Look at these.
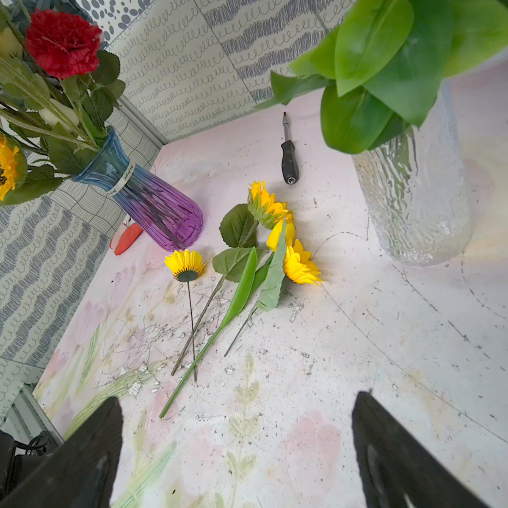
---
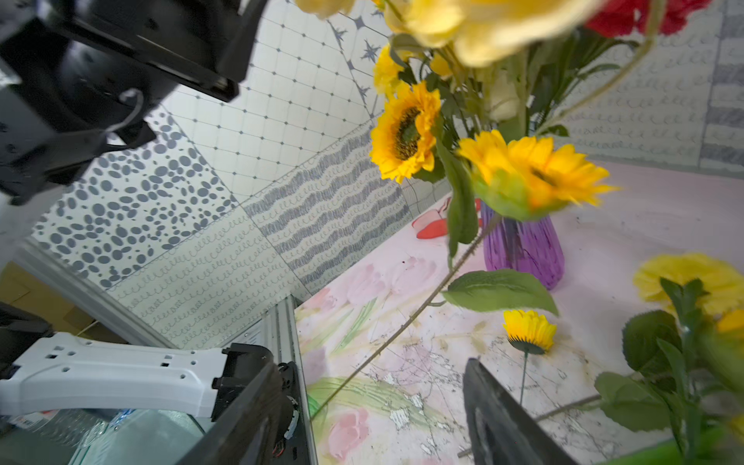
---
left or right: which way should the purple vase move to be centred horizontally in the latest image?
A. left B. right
A.
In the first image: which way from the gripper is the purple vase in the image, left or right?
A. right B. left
B.
